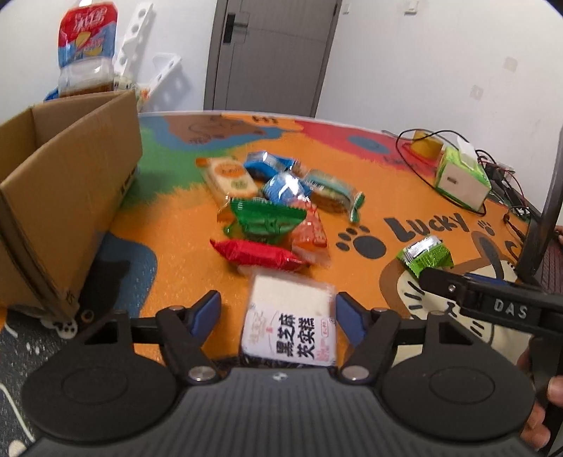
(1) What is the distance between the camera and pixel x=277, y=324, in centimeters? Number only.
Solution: 12.2
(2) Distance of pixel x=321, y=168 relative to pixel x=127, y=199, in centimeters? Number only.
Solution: 24.8
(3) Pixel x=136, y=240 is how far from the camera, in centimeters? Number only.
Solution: 19.0
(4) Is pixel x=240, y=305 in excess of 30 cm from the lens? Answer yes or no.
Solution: no
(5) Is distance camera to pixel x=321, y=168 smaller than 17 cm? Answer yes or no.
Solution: no
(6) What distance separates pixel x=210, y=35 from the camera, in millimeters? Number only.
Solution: 1335
